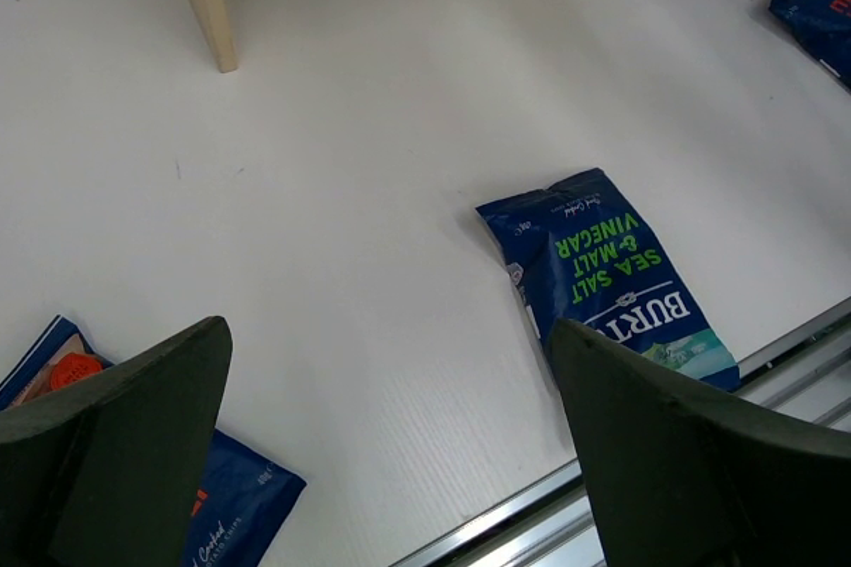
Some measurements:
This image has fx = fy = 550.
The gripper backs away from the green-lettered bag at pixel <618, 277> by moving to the left.
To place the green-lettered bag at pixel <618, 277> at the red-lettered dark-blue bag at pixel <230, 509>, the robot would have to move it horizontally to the left in the image.
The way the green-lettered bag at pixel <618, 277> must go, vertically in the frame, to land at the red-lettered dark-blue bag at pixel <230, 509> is down.
